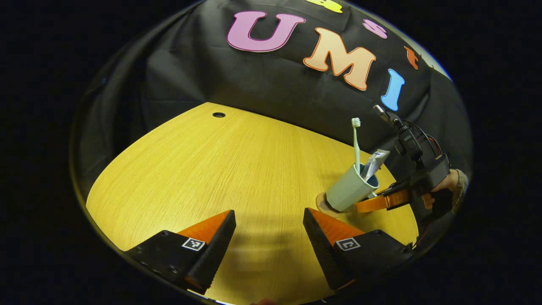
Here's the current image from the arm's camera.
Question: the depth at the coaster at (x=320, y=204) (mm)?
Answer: Maybe 275mm.

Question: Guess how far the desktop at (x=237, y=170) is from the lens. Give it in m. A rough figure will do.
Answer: It's 0.29m away.

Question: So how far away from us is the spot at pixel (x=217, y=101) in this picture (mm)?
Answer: It's about 563mm away.

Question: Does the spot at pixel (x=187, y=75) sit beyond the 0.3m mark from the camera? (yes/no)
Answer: Yes.

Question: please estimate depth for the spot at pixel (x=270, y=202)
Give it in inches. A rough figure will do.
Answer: Looks like 10in.

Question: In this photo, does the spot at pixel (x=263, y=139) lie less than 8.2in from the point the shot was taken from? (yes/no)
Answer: No.

